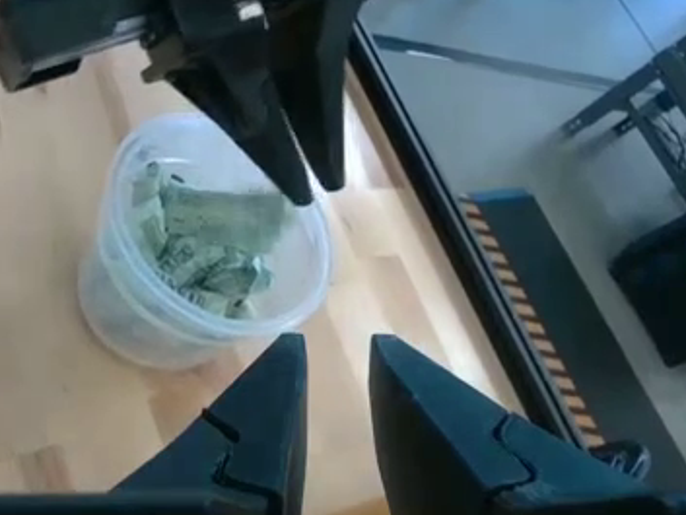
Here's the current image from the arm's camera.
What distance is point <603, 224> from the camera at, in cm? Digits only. 282.4
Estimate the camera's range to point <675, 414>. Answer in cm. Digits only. 240.5
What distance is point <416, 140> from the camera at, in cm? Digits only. 51.8
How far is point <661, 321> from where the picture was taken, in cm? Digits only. 256.4
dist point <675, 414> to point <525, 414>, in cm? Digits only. 226.9
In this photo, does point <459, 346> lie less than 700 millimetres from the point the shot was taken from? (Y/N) Y
